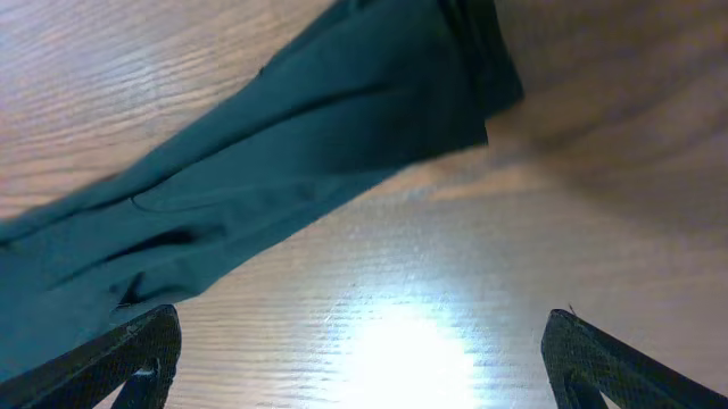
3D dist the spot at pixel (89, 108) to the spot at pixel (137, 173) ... 0.073 meters
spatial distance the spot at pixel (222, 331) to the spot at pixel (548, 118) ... 0.217 meters
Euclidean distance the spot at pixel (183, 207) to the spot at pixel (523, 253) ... 0.197 meters
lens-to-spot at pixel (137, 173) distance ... 0.249 meters
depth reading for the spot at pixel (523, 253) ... 0.165 meters
